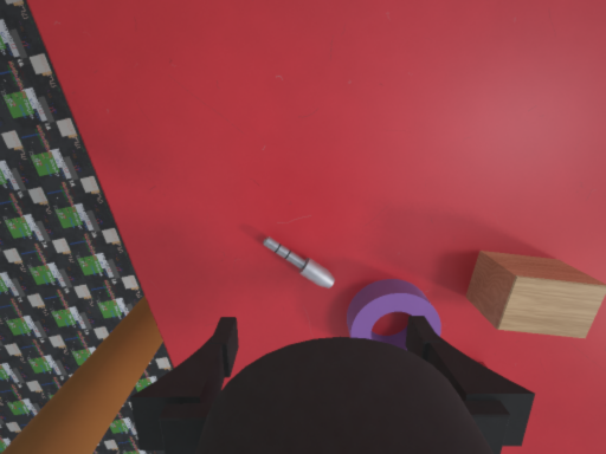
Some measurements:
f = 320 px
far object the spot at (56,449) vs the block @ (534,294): the spot at (56,449)
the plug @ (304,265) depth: 8.0 in
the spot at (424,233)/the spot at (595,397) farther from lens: the spot at (595,397)
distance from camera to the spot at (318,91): 7.1 in
